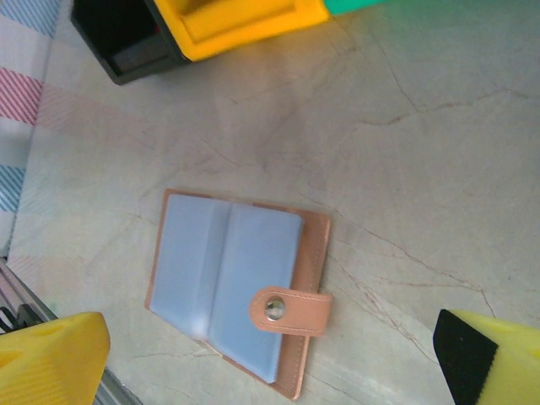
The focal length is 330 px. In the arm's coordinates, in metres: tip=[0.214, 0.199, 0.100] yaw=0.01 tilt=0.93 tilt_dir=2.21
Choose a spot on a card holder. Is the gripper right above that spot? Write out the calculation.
Card holder: pixel (231, 259)
Where the gripper would land: (385, 308)
Offset right in the image ≈ -0.094 m
Offset up in the image ≈ 0.029 m
Image right, in the arm's axes = (cos(yaw), sin(yaw)) = (cos(0.01), sin(0.01)) = (1.000, 0.010)
Image up, in the arm's axes = (-sin(yaw), cos(yaw)) = (-0.010, 1.000)
Move = offset right × image right + offset up × image up = -0.094 × (1.000, 0.010) + 0.029 × (-0.010, 1.000) = (-0.094, 0.028) m
Goal = tip + move = (0.214, 0.199) + (-0.094, 0.028) = (0.120, 0.227) m
Length of the move = √((-0.094)² + 0.028²) = 0.098 m
Lined up (within 0.02 m)? 0.098 ≥ 0.02, so no
